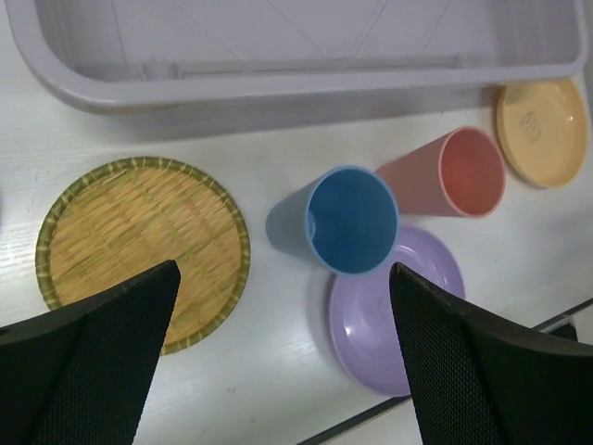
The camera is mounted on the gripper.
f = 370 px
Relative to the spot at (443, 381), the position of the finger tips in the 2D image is higher.
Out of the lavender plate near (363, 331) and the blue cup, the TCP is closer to the blue cup.
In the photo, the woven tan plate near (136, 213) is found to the left of the gripper.
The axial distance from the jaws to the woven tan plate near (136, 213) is 135 mm.
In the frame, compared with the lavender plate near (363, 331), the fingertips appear higher.
